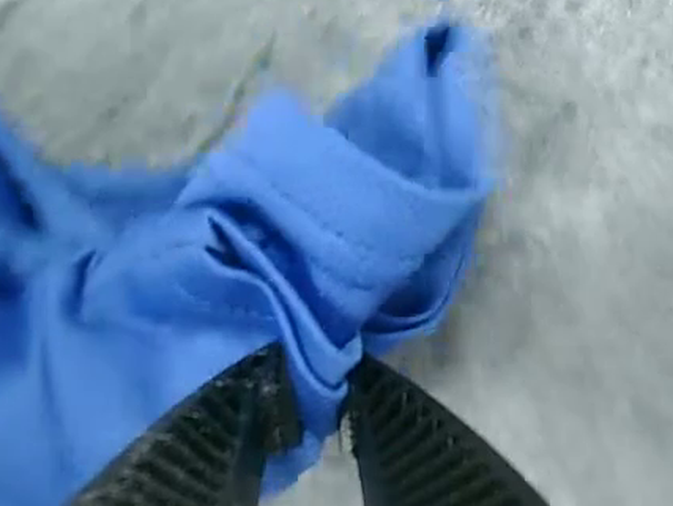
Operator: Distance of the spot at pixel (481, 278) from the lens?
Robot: Around 6.8in.
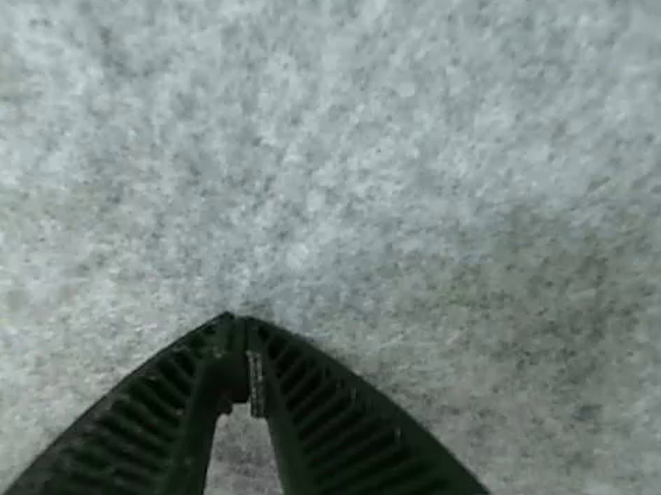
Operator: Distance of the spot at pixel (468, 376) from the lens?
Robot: Around 5.1in.
